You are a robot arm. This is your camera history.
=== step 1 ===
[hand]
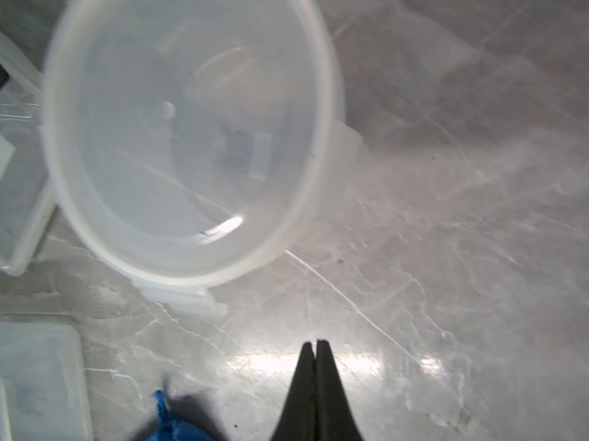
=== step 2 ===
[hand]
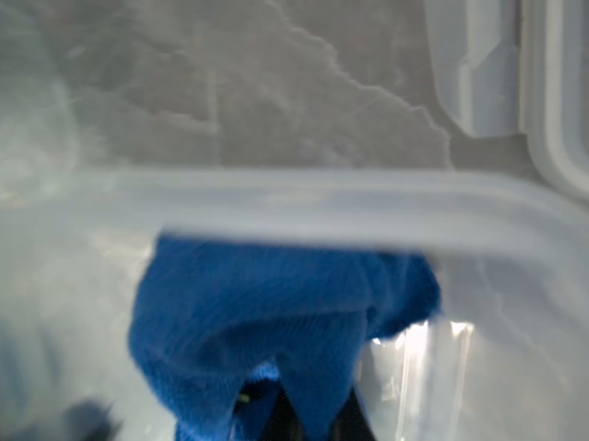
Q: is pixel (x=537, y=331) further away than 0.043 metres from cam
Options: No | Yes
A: Yes
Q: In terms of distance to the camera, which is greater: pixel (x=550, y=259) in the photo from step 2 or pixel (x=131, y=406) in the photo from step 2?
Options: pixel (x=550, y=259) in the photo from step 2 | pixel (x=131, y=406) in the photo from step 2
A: pixel (x=131, y=406) in the photo from step 2
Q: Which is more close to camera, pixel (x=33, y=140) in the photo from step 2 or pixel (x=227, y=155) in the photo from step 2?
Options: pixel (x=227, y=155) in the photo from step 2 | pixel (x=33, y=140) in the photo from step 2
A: pixel (x=227, y=155) in the photo from step 2
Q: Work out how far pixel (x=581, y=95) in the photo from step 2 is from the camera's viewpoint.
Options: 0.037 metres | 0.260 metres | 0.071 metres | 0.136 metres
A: 0.071 metres
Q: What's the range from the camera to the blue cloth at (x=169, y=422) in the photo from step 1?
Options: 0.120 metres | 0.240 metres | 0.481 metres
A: 0.240 metres
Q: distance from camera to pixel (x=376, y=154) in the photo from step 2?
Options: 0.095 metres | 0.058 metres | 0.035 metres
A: 0.095 metres
